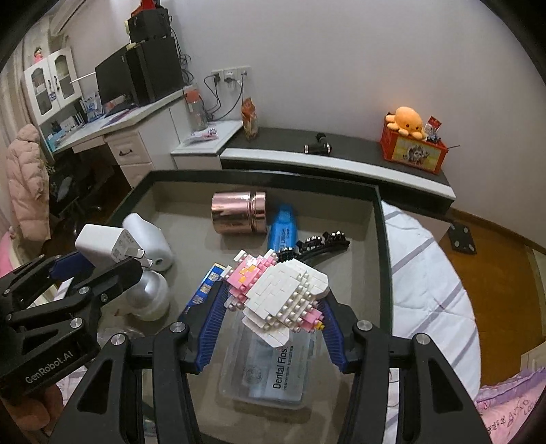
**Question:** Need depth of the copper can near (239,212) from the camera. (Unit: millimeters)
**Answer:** 199

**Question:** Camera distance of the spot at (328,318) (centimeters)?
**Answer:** 8.7

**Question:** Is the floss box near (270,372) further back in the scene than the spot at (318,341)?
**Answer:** No

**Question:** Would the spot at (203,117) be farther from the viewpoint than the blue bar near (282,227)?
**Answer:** Yes

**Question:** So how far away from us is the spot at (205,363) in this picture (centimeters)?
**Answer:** 6.9

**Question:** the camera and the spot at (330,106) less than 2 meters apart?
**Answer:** Yes

